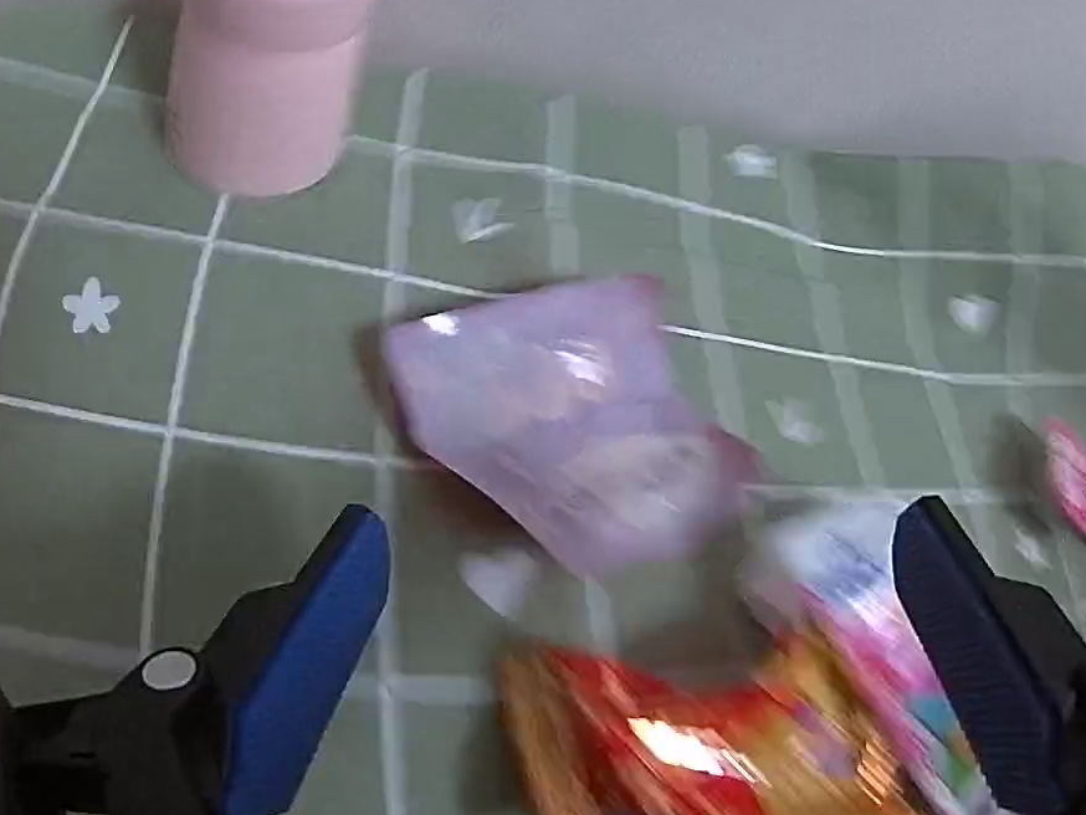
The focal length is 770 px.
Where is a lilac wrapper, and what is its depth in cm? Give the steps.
Location: (559, 424)
Endpoints: (498, 297), (634, 568)
Size in the image = sqrt((634 - 498)^2 + (568 - 297)^2) = 303 px
Real size ≈ 7.3 cm
Distance = focal length * real size / size in the image = 770 * 7.3 / 303 = 18.6 cm
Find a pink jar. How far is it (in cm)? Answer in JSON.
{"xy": [273, 63], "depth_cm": 15.1}
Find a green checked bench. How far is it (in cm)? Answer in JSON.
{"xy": [25, 473], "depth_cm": 12.0}
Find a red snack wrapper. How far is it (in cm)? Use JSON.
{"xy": [684, 796], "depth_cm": 12.1}
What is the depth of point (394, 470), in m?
0.162
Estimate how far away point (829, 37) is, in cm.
24.3
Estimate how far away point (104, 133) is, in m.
0.169
